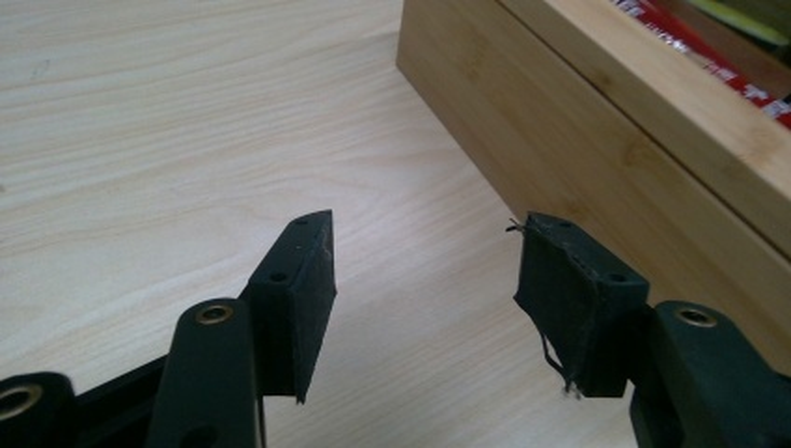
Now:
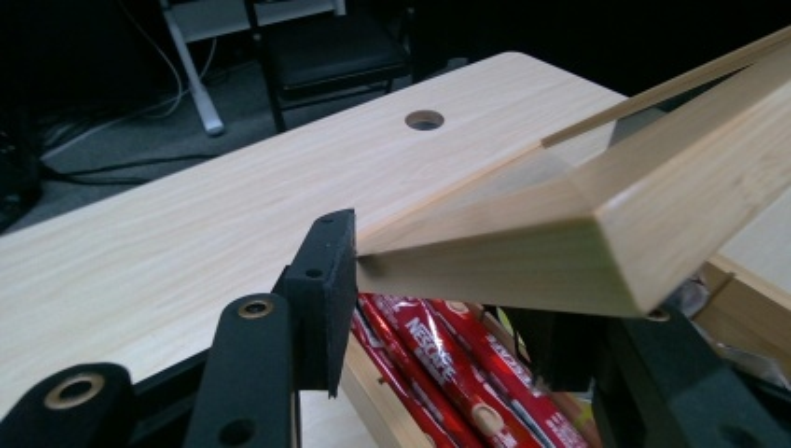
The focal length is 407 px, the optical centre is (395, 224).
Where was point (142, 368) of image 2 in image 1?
[182, 50]
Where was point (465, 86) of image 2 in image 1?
out of view
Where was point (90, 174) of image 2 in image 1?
out of view
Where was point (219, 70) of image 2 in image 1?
out of view
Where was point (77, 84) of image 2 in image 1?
out of view
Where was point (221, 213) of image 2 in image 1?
out of view
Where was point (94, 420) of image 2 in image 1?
on the gripper
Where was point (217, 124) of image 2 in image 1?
out of view
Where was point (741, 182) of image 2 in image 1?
moved
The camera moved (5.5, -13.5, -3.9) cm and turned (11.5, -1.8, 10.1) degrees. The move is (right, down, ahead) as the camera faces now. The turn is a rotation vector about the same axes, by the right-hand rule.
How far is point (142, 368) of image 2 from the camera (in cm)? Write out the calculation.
Match in image 1: (182, 50)
Lens distortion: small
Without the rotation = (182, 50) rotated by (-11.5, 1.8, -10.1) degrees = (190, 177)
Shift in y = 177 − 368 = -191 px
Pixels from centre = 177 − 224 = -47 px
Depth = (focal length × move down − pixels from centre × move ahead) / shift = (407 × (-13.5) − (-47) × (-3.9)) / (-191) = (-5494.5 − 183.3) / (-191) = -5677.8 / (-191) = 29.7 cm
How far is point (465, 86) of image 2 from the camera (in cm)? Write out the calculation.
Match in image 1: out of view, so can't triangulate
Depth ≈ 57.6 cm
